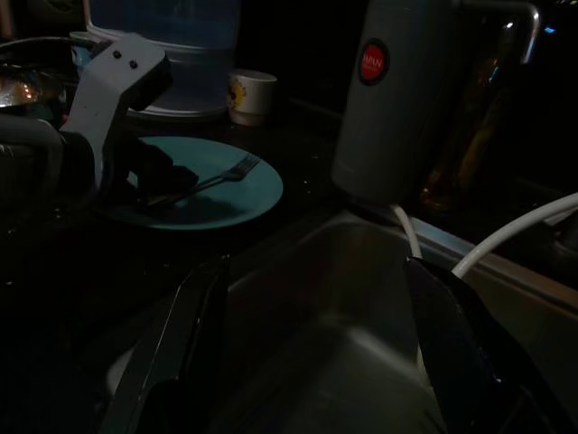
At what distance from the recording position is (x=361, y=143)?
42.5 cm

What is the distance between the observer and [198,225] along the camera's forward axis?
31.1 cm

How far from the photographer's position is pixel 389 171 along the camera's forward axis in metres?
0.430

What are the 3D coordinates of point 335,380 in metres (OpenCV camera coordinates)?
(0.059, 0.212, 0.457)

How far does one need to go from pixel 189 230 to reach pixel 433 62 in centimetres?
28.4

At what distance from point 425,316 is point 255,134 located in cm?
51.7

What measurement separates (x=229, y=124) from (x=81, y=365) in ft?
1.493

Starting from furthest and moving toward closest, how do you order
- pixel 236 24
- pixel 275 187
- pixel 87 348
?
pixel 236 24, pixel 275 187, pixel 87 348

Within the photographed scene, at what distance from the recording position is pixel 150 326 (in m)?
0.076

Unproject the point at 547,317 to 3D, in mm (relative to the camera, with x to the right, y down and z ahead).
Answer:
(272, 112, 381)

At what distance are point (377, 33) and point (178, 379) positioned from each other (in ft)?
1.277

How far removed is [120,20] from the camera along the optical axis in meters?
0.522

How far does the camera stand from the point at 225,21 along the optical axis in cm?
56.7

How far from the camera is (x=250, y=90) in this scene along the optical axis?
58.0cm

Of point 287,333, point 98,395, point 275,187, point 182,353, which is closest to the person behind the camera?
point 182,353

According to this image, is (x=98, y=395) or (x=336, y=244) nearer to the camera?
(x=98, y=395)

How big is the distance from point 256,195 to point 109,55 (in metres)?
0.187

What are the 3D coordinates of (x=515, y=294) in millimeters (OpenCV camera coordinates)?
(247, 91, 396)

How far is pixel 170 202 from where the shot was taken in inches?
13.67

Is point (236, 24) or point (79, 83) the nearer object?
point (79, 83)

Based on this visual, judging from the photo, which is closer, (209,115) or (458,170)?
(458,170)

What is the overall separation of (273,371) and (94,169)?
307 mm

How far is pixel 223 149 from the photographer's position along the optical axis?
462mm
